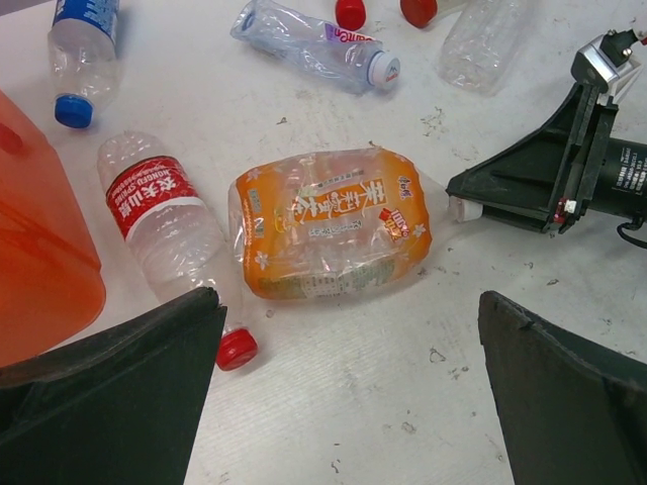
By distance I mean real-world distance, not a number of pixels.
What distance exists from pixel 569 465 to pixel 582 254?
344mm

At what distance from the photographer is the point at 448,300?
36.3 centimetres

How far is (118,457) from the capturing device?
0.301ft

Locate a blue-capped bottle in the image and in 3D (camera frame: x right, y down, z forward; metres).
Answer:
(83, 40), at (-0.236, -0.200, 0.454)

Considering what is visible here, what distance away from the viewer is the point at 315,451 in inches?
12.99

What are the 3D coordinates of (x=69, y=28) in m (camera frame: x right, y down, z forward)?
(-0.246, -0.208, 0.448)

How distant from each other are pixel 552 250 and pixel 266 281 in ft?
0.819

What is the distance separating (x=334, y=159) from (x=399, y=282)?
118 mm

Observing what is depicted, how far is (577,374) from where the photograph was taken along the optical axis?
0.246ft

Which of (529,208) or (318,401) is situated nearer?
(529,208)

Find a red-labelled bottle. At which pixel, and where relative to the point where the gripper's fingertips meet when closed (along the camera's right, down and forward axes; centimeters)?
(163, 217), offset (-13.5, -3.8, 21.2)

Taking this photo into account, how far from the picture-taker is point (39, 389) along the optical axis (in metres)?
0.071

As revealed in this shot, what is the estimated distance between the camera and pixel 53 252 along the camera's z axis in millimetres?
328

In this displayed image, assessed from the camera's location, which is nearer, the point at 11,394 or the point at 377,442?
the point at 11,394

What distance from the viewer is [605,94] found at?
0.296 meters

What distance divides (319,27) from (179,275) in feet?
0.962

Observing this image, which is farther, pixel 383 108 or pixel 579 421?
pixel 383 108

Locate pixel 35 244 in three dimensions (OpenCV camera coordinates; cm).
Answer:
(-19.3, 0.1, 31.0)

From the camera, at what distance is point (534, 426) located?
0.310 ft
